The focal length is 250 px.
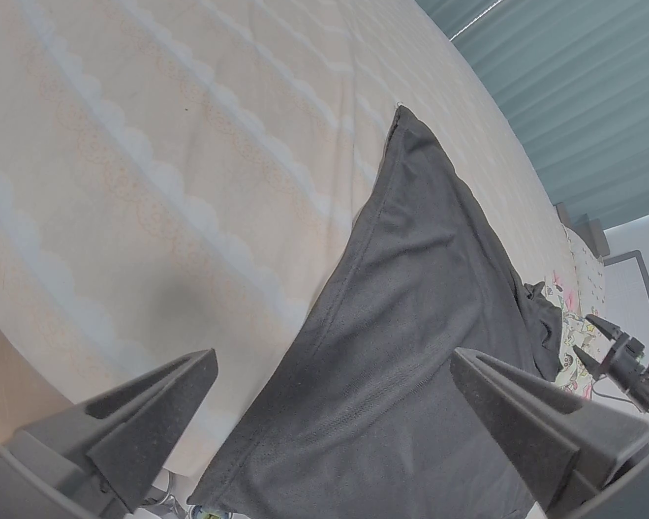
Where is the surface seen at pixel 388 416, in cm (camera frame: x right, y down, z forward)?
(4.5, 11.4, 16.8)

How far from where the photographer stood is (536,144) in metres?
1.19

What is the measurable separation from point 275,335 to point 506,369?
0.12 meters

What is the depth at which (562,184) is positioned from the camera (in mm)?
1268

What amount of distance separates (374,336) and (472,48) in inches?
63.03

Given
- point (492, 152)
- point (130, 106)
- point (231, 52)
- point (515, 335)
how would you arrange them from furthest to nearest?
point (492, 152) > point (515, 335) > point (231, 52) > point (130, 106)

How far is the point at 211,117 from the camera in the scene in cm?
14.9

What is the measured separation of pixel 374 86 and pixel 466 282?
266 millimetres

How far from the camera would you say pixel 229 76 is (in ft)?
0.53

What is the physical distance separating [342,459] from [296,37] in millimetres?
386

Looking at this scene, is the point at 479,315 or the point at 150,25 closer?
the point at 150,25

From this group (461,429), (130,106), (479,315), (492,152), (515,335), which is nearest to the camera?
(130,106)

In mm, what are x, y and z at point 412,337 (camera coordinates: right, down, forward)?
(70, 64, 198)

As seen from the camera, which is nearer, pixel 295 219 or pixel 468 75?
pixel 295 219

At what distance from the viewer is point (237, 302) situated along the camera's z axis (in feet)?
0.45

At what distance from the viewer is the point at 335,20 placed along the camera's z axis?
0.27 meters

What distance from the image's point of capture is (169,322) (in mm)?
116

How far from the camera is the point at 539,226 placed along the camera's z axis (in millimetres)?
665

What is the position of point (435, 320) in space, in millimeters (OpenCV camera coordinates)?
(100, 57, 221)

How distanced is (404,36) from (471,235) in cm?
48.8

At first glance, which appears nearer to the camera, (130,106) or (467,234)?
(130,106)

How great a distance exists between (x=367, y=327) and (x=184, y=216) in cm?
13.5

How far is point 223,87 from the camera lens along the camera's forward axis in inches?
6.23
